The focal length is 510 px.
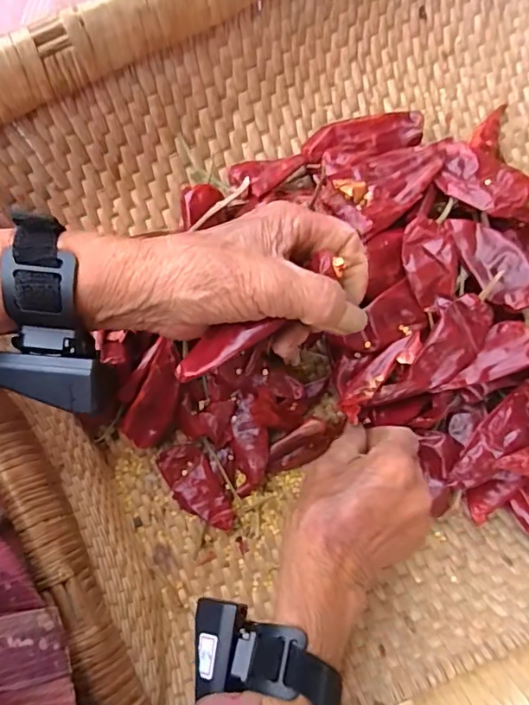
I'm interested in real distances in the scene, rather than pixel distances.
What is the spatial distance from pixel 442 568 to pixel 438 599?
0.025m

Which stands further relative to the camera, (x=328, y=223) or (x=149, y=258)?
(x=328, y=223)

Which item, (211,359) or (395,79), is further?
(395,79)

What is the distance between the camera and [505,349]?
366 millimetres

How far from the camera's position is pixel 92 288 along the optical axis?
24.8cm

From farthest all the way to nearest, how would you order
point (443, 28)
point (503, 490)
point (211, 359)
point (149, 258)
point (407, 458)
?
point (443, 28), point (503, 490), point (407, 458), point (211, 359), point (149, 258)

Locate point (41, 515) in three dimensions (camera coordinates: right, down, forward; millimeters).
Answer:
(-132, 97, 283)

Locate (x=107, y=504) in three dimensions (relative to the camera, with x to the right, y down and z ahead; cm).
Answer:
(-11.5, 11.3, 35.8)

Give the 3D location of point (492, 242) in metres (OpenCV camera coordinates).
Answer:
(0.153, -0.072, 0.385)

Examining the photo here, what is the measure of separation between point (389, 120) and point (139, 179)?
189mm

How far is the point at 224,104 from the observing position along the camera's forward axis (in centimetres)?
40.7

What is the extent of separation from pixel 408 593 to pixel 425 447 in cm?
11.0

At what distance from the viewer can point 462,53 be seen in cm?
44.6

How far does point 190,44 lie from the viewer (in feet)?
1.201

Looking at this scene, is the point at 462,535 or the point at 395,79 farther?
the point at 395,79

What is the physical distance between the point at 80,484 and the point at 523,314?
32.3cm

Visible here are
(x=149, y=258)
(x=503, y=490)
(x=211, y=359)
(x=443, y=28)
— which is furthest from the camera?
(x=443, y=28)

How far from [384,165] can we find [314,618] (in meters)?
0.301

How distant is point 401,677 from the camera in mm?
329

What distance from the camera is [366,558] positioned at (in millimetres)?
306

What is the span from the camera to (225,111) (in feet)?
1.346

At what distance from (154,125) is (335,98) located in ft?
0.476

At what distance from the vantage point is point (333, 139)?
0.411 meters
